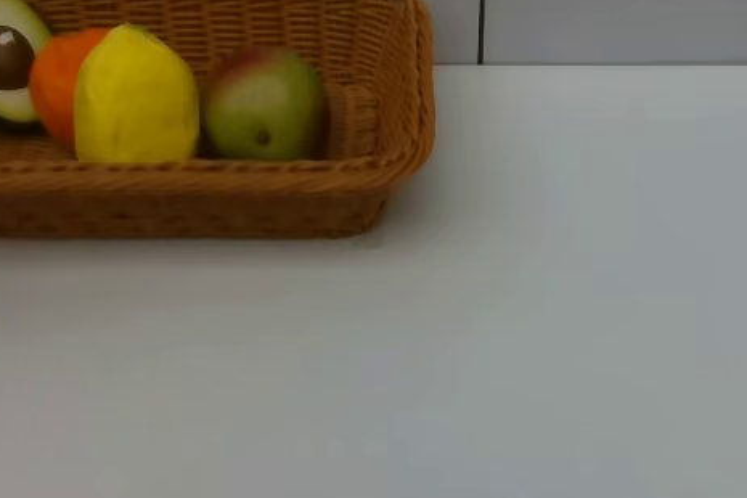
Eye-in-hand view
Hey, how wide's the lemon? Use a full sentence. In reality, the lemon is 2.4 inches wide.
depth from camera for the tan basket
Use a full sentence. The tan basket is at a depth of 25.0 inches.
distance camera the lemon
Use a full sentence. The camera is separated from the lemon by 20.2 inches.
